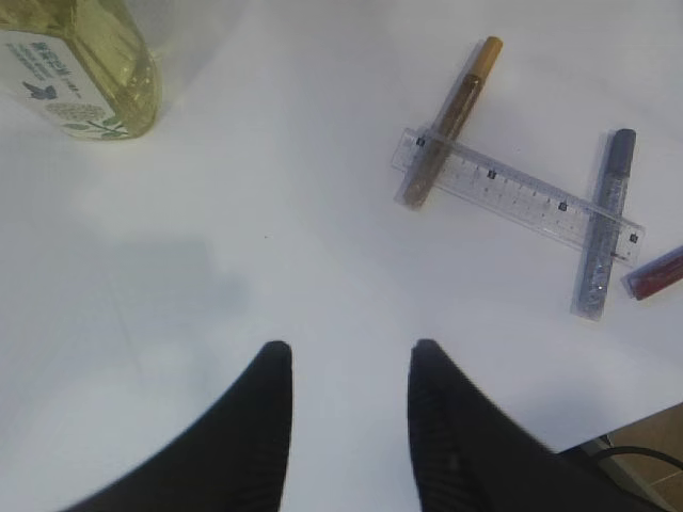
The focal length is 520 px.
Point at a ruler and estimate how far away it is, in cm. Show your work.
Location: (473, 176)
Edges: (510, 219), (529, 175)
Size in pixels = √((529 − 510)² + (219 − 175)²) = 48 px
Actual size ≈ 3.3 cm
Depth = focal length × actual size / size in pixels = 520 × 3.3 / 48 = 35.8 cm
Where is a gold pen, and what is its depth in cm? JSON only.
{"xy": [451, 123], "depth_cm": 34.3}
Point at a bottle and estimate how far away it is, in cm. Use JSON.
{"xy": [77, 63], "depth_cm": 23.1}
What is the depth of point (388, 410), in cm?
31.7
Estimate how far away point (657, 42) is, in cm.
37.7
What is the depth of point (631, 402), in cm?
33.3
